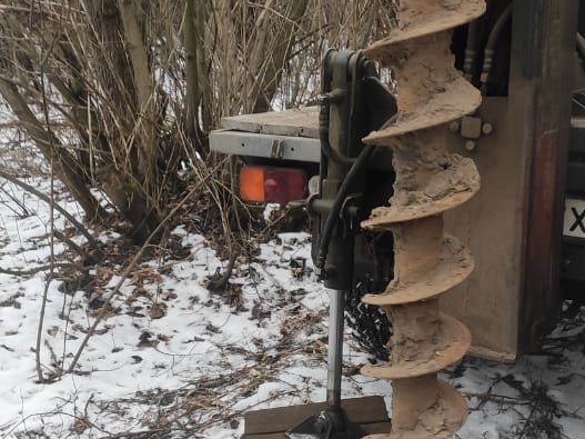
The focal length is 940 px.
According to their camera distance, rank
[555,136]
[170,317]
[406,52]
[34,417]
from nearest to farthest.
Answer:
[406,52] < [555,136] < [34,417] < [170,317]

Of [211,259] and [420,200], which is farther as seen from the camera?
[211,259]

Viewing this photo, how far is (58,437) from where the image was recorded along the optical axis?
3.53 meters

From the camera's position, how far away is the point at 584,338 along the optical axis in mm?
4109

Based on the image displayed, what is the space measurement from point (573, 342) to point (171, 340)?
6.00 feet

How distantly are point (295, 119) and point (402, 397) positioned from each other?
169 cm

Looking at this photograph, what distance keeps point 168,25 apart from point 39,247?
59.9 inches

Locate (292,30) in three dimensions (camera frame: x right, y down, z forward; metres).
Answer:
(0.00, -1.10, 5.62)

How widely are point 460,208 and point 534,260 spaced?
26 cm

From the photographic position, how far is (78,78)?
201 inches

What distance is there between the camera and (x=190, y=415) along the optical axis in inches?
145

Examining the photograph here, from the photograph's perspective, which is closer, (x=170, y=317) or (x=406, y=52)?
(x=406, y=52)

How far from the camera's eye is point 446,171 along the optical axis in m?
2.04

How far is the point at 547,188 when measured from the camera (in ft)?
8.54

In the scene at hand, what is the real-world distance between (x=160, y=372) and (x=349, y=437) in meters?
1.22

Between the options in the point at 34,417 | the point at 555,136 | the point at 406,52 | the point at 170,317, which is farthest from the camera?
the point at 170,317

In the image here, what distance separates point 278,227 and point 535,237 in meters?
3.04

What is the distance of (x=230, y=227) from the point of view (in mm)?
5427

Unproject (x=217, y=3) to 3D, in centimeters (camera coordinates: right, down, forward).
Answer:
(-42, -119, 535)

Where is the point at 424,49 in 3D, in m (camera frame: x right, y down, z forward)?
(0.28, -0.36, 2.01)

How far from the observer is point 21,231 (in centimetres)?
599

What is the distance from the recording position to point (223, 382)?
155 inches

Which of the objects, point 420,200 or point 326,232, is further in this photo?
point 326,232
